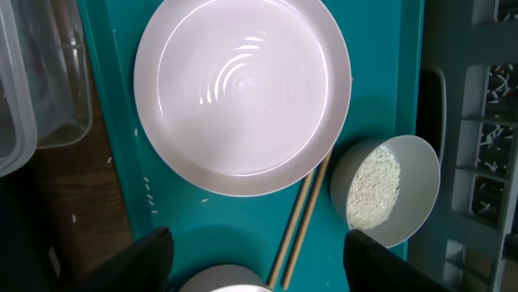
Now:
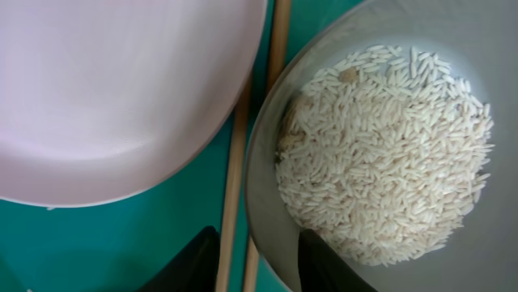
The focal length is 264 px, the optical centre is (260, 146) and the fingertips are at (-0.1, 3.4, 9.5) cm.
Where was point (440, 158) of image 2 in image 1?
[386, 183]
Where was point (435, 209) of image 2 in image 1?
[385, 204]
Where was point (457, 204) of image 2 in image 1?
[391, 201]
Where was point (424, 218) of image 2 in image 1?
[382, 207]
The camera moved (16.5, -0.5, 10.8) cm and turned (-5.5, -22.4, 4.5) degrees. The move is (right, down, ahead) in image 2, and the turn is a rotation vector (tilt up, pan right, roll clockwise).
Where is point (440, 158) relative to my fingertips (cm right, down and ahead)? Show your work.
Same point in image 1: (386, 183)
Lens distortion: small
Without the rotation = (386, 183) rotated by (5.5, 22.4, -4.5) degrees = (553, 147)
Disparity in x = 553 - 440 = 113 px
Pixels from centre = 553 - 260 = 293 px
Depth = (focal length * move right - pixels from centre * move ahead) / disparity = (264 * 16.5 - 293 * 10.8) / 113 = (4356 - 3164.4) / 113 = 1191.6 / 113 = 10.5 cm
Right of the camera = (x - centre x) * depth / focal length = (440 - 260) * 10.5 / 264 = 7.2 cm
Down from the camera = (y - centre y) * depth / focal length = (158 - 146) * 10.5 / 264 = 0.5 cm
Offset = (right, down, depth) - fingertips = (7.2, 0.5, 10.5) - (-0.1, 3.4, 9.5) = (7.3, -2.9, 1.0) cm
Is that point where the fingertips would close? no
